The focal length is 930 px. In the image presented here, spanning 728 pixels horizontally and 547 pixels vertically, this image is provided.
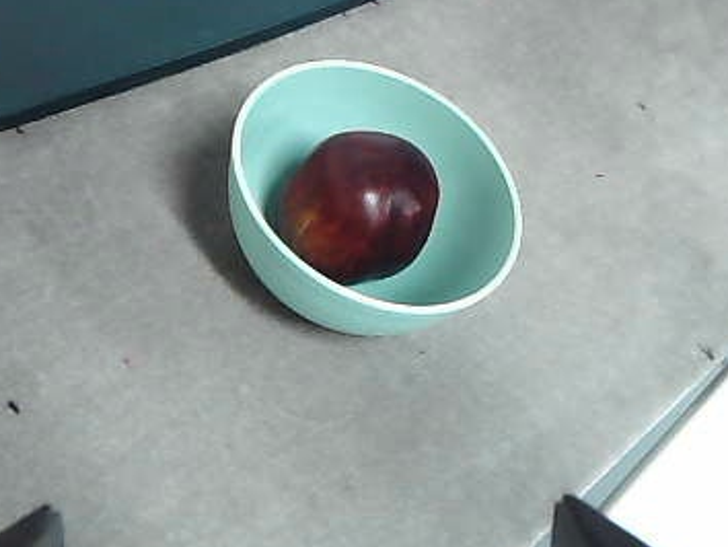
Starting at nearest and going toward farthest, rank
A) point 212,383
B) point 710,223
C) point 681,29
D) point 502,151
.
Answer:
point 212,383, point 502,151, point 710,223, point 681,29

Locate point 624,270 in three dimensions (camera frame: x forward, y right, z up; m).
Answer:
(0.471, 0.128, 0.001)

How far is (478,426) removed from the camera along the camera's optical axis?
0.39 metres

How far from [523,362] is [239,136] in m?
0.16

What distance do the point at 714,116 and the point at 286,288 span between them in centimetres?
33.7

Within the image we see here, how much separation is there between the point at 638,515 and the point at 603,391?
56 mm

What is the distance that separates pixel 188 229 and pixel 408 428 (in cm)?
12.1

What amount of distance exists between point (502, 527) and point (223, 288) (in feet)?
0.47

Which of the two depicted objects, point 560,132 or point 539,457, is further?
point 560,132

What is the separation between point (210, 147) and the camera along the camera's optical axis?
41.1cm

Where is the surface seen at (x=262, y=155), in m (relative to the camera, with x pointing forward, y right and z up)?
(0.385, -0.042, 0.049)

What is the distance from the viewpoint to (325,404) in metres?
0.36

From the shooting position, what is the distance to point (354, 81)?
0.40 meters

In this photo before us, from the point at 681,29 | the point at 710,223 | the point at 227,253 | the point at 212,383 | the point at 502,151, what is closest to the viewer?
the point at 212,383

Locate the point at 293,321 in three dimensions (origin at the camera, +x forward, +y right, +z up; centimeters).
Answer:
(37.9, -2.9, -2.0)

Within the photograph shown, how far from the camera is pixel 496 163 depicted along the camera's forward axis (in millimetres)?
395

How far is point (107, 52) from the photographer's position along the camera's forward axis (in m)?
0.41

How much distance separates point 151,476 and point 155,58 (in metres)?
0.20

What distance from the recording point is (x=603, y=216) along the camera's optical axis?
487 mm

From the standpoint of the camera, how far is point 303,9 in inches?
18.66

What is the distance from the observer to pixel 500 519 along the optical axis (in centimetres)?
36.6

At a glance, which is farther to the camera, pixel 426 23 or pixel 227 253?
pixel 426 23

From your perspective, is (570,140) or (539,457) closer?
(539,457)
